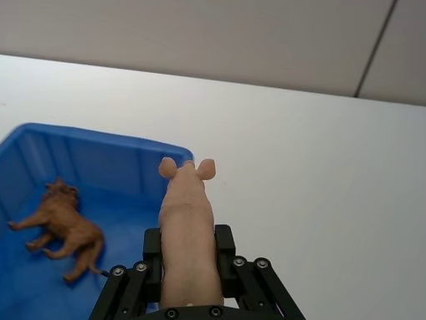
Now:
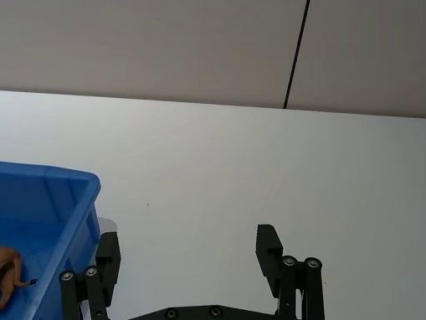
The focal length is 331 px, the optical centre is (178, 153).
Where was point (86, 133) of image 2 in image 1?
[157, 109]
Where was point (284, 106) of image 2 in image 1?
[357, 94]
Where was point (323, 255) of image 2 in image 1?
[408, 248]
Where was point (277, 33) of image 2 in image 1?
[363, 17]
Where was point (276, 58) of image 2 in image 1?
[357, 44]
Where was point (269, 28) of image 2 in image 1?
[355, 12]
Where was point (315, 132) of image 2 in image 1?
[391, 124]
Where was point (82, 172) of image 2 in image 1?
[175, 147]
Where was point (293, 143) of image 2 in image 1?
[368, 133]
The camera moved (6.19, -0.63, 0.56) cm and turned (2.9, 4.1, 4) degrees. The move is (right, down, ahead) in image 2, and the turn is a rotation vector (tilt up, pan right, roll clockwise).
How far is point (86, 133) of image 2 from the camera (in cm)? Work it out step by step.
In image 1: (157, 109)
Lens distortion: small
Corrected for the turn = (157, 109) rotated by (-2.9, -4.1, -4) degrees = (131, 128)
Parallax in x = 131 - 86 = 45 px
Pixels from centre = 131 - 178 = -47 px
Depth = (focal length × move right - pixels from centre × move ahead) / parallax = (331 × 6.19 - (-47) × 0.56) / 45 = (2048.89 - (-26.32)) / 45 = 2075.21 / 45 = 46.1 cm
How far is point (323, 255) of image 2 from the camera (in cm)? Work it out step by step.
In image 1: (408, 248)
Lens distortion: small
Corrected for the turn = (408, 248) rotated by (-2.9, -4.1, -4) degrees = (384, 246)
Parallax in x = 384 - 323 = 61 px
Pixels from centre = 384 - 178 = 206 px
Depth = (focal length × move right - pixels from centre × move ahead) / parallax = (331 × 6.19 - 206 × 0.56) / 61 = (2048.89 - 115.36) / 61 = 1933.53 / 61 = 31.7 cm
